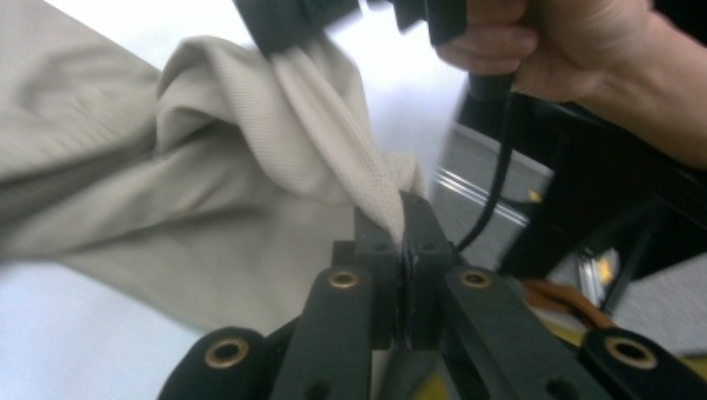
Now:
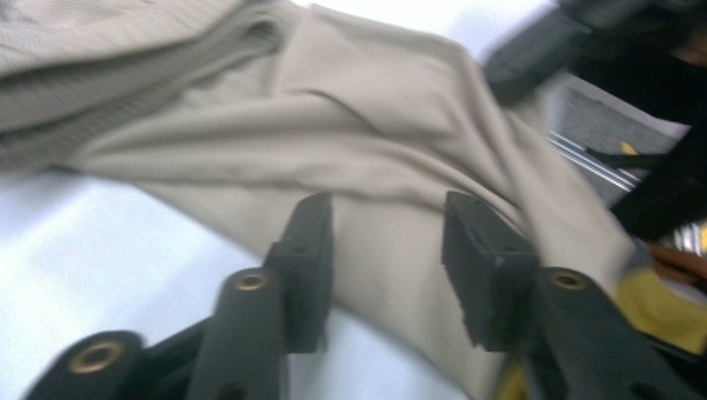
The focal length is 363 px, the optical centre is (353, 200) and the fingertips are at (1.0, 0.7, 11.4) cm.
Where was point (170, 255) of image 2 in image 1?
[95, 321]
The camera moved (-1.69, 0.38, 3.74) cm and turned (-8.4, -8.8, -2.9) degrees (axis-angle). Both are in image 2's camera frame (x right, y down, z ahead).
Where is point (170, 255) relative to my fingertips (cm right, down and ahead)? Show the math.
Match in image 1: (95, 321)
Lens distortion: small
Without the rotation = (95, 321) rotated by (8.4, 8.8, 2.9) degrees = (174, 246)
Disparity in y = 246 - 255 = -9 px, too small to triangulate
Depth: about 10.1 cm
Right of the camera = (x - centre x) * depth / focal length = (170 - 353) * 10.1 / 363 = -5.1 cm
Down from the camera = (y - centre y) * depth / focal length = (255 - 200) * 10.1 / 363 = 1.5 cm
From the fingertips = (right, down, depth) - fingertips = (-5.1, 1.5, 10.1) - (1.0, 0.7, 11.4) = (-6.1, 0.8, -1.3) cm
Is that point where the fingertips would close? no
